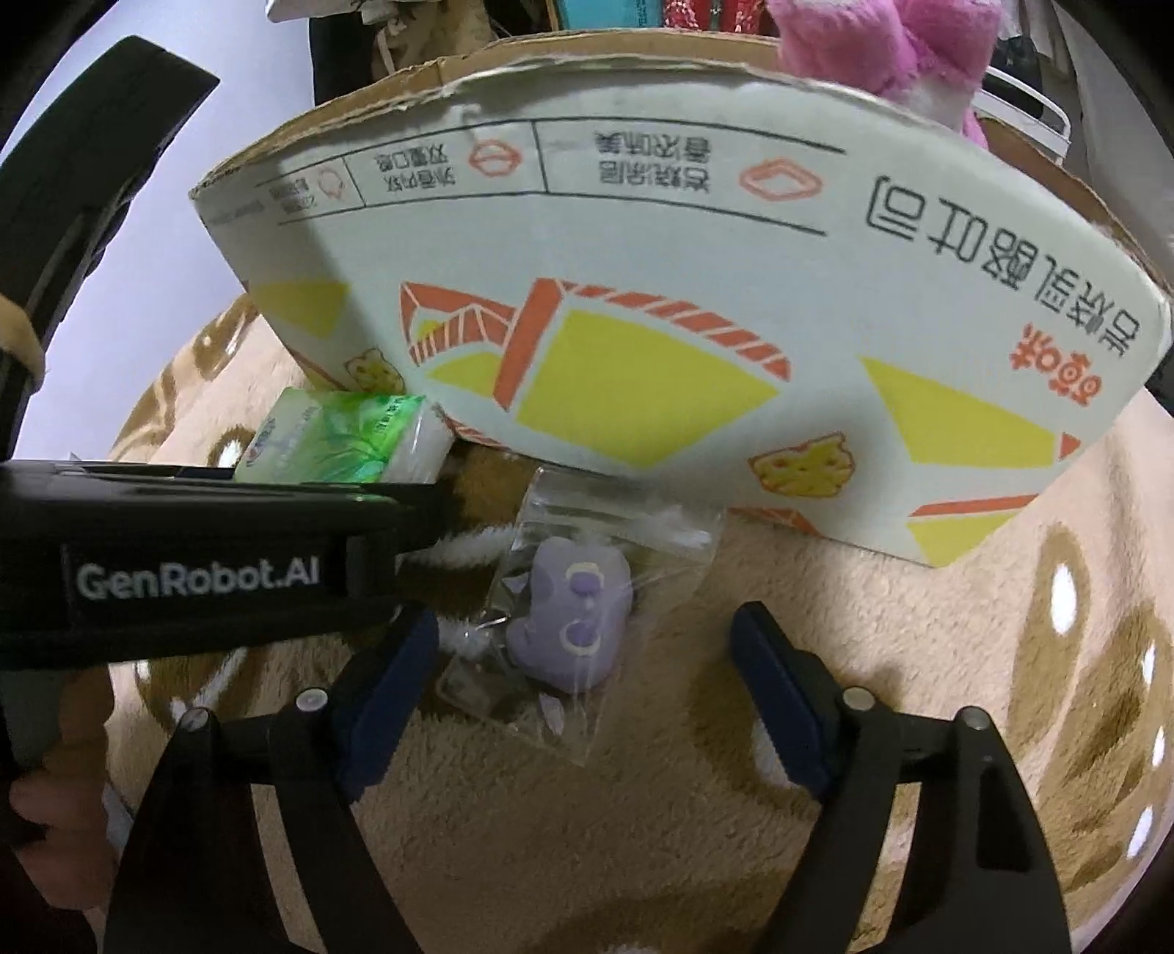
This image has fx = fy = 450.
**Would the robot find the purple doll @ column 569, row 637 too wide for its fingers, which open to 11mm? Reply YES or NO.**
YES

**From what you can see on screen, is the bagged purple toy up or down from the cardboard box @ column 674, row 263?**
down

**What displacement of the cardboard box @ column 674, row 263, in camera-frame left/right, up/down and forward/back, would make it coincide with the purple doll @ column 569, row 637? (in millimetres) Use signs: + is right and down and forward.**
-18, +71, +42

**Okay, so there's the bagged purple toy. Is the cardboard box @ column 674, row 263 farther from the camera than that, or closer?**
closer

